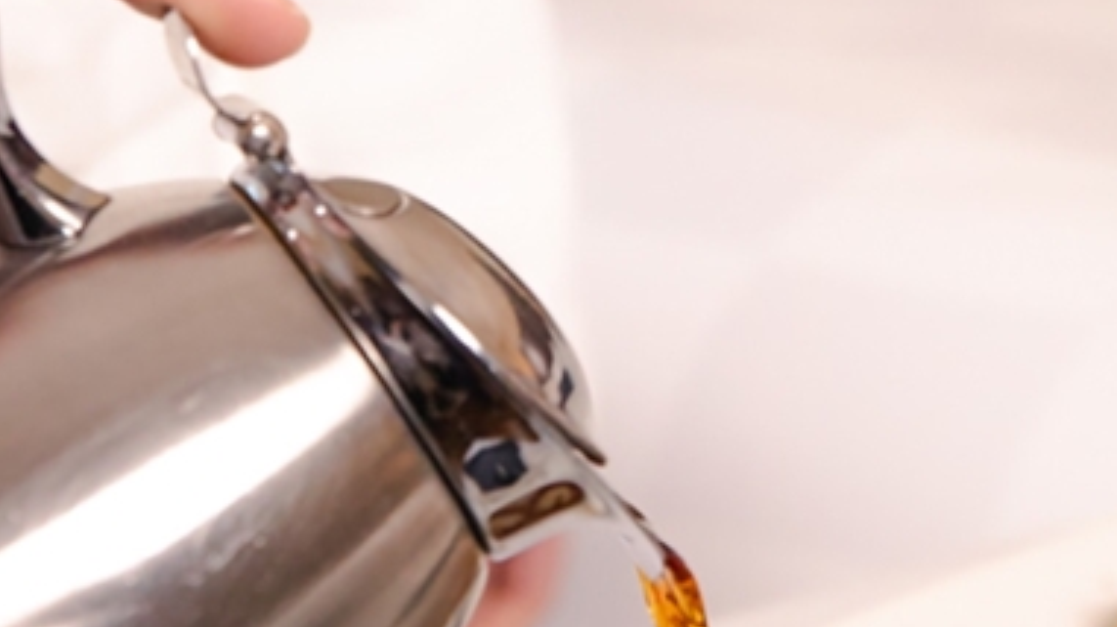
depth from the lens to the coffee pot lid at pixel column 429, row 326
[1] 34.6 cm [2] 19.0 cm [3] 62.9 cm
[3]
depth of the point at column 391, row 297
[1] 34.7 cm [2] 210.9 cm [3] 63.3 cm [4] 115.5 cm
[3]
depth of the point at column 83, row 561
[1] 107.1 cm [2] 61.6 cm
[2]
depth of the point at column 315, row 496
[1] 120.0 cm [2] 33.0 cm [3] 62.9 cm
[3]
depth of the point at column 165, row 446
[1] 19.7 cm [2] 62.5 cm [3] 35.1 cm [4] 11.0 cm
[2]
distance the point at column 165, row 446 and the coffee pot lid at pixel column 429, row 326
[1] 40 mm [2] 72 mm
[1]
